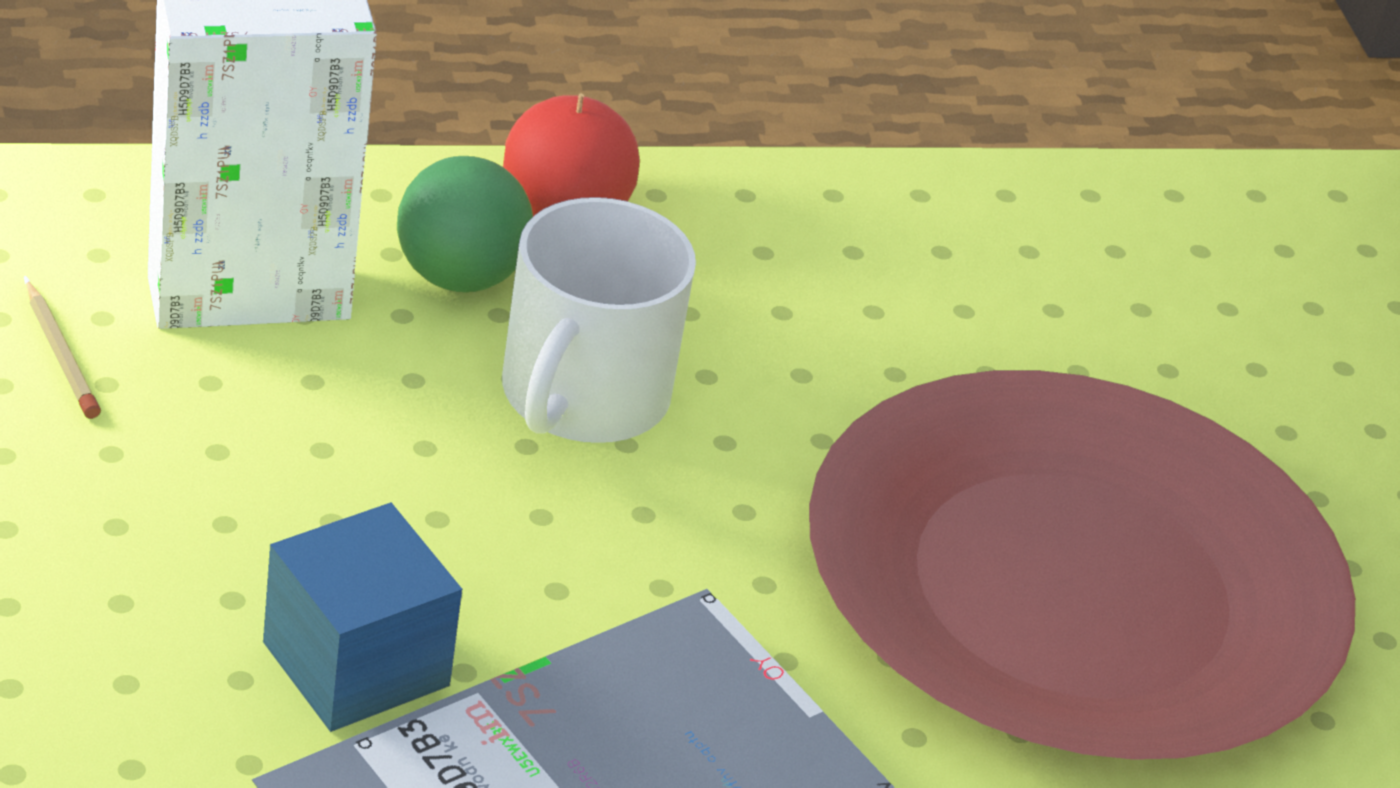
### How far does the pencil located at (x=63, y=353) lie from the point of view of this shot? [m]
1.45 m

### How far is the plate located at (x=1082, y=564) from where the picture was taken? [m]
1.44 m

### Tell which is farther away: the surface at (x=374, y=76) or the mug located at (x=593, y=345).
The surface at (x=374, y=76)

### Please report the distance between the lens and the box located at (x=258, y=159). [m]
1.43 m

### Range to the surface at (x=1377, y=145)? [m]
3.31 m

### I want to know how far the mug located at (x=593, y=345) is from the plate located at (x=1082, y=564). [m]
0.25 m

### How far is the surface at (x=458, y=270) from the pencil located at (x=63, y=353)? [m]
0.19 m

### Tell me which of the surface at (x=1230, y=611) and the surface at (x=374, y=92) is more distant from the lens.
The surface at (x=374, y=92)

